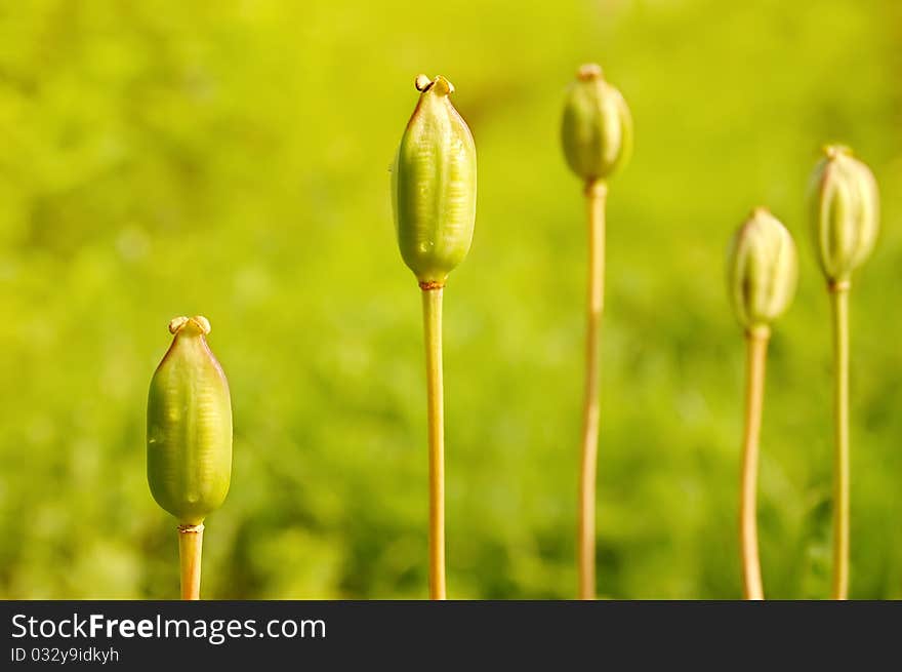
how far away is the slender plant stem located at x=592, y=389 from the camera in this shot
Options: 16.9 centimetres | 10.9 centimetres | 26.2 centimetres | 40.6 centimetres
40.6 centimetres
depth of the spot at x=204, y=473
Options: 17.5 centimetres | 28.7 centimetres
28.7 centimetres
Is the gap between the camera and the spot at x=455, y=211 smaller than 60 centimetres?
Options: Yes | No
Yes
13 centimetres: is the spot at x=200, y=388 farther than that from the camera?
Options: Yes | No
Yes
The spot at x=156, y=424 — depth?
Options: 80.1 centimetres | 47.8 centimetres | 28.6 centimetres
28.6 centimetres
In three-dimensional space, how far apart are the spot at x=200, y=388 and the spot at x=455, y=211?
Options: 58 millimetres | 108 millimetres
58 millimetres
